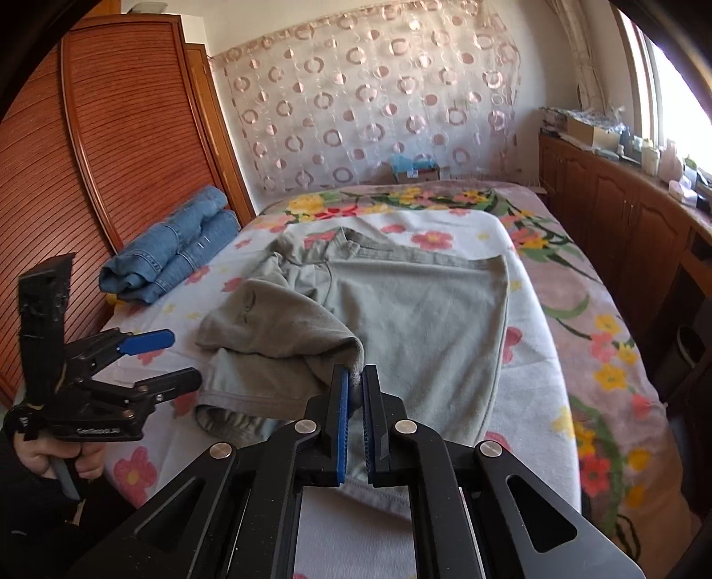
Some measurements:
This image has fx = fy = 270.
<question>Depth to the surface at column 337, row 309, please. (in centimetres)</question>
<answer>approximately 26.4 centimeters</answer>
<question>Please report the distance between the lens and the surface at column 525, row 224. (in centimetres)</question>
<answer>approximately 85.5 centimeters</answer>
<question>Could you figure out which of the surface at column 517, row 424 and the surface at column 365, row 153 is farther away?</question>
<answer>the surface at column 365, row 153</answer>
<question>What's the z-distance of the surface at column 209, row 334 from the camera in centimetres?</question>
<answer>approximately 25.3 centimeters</answer>
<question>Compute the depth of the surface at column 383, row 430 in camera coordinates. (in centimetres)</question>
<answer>approximately 7.6 centimeters</answer>
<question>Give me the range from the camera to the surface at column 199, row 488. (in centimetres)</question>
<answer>approximately 5.0 centimeters</answer>
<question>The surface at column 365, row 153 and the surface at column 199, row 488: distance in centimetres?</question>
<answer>approximately 217.3 centimeters</answer>
